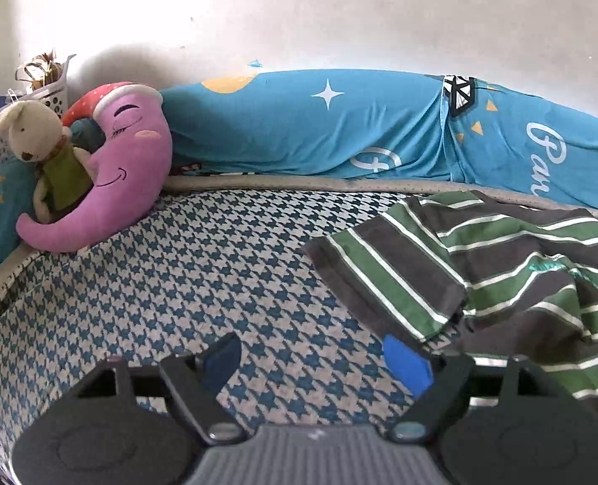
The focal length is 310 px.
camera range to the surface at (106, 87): 45.2 centimetres.
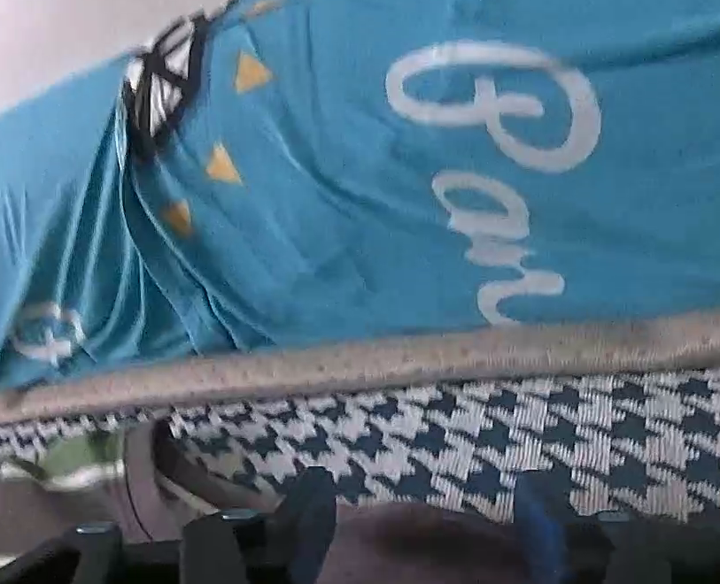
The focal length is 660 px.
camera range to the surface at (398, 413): 26.3 centimetres.
